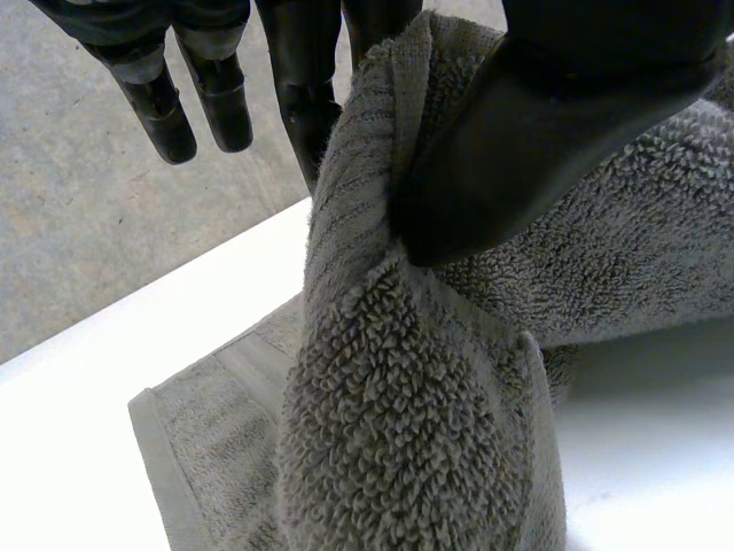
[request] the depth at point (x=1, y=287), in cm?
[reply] 59.7 centimetres
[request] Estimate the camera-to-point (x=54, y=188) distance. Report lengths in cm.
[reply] 60.4 centimetres
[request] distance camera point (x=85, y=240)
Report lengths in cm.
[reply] 63.2 centimetres
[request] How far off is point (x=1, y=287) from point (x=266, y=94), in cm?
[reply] 46.3 centimetres
